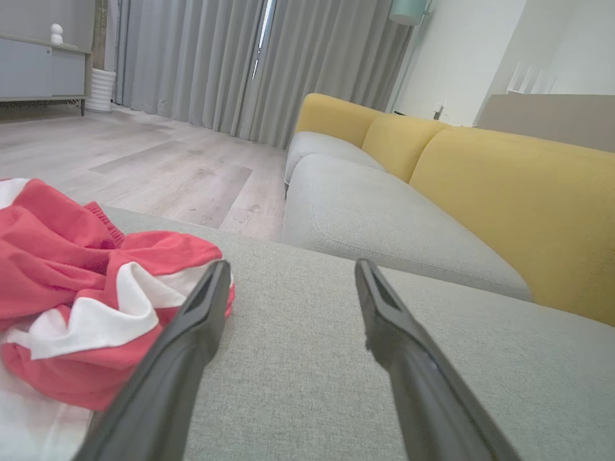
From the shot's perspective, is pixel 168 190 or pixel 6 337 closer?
pixel 6 337

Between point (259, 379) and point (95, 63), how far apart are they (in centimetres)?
339.0

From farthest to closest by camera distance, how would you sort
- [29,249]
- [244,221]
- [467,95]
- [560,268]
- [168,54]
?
[168,54] → [467,95] → [244,221] → [560,268] → [29,249]

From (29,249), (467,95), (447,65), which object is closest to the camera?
(29,249)

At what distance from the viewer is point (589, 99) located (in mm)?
1172

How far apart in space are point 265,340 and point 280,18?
3734 mm

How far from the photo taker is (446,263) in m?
0.705

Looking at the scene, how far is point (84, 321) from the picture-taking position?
15.3cm

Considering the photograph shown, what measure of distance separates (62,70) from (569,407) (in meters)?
2.960

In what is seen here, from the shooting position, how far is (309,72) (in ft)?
11.241

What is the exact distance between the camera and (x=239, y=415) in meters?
0.198

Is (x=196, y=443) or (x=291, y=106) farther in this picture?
(x=291, y=106)

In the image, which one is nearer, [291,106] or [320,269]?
[320,269]

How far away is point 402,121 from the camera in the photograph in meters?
2.077

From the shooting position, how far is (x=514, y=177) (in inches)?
38.82

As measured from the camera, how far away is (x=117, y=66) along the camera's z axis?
10.650ft

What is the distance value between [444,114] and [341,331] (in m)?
2.290

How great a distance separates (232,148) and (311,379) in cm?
293.2

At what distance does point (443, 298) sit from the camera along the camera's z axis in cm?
43.7

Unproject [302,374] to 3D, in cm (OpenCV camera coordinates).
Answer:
(-0.4, 11.4, 24.2)

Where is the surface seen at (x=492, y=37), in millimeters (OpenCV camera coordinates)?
(1066, -1113, 1855)

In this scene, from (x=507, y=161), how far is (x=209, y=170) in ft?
5.429

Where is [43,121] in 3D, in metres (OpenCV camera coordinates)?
(-1.805, -0.754, 2.029)
